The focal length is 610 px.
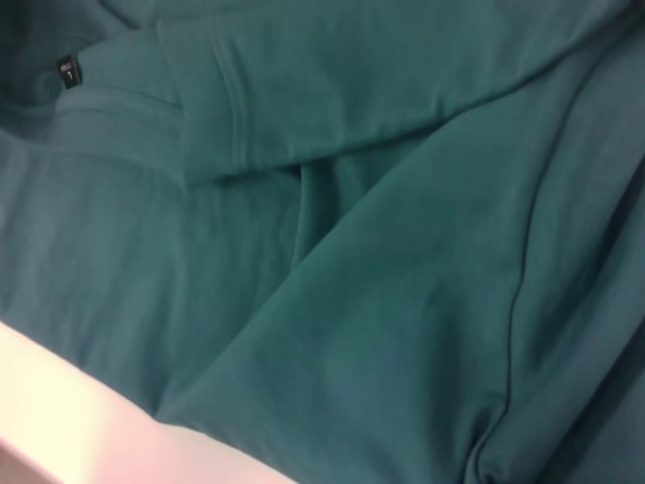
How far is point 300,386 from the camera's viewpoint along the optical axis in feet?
0.865

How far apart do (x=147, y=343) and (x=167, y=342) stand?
0.038 ft

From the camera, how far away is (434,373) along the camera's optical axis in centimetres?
24.3

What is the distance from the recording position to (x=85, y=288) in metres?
0.336

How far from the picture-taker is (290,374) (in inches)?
10.44

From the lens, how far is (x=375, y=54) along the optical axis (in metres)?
0.259

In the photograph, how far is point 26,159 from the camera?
35.6 cm

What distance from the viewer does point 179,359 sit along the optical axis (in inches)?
12.10

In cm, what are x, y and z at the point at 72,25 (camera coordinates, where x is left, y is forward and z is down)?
(14.4, 34.7, -12.3)

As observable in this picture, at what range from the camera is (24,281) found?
1.152 ft

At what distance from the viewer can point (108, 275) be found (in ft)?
1.085

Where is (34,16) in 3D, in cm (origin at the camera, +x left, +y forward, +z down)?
(16.9, 35.5, -13.1)

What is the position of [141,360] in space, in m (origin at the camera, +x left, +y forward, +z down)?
(0.095, 0.314, 0.059)
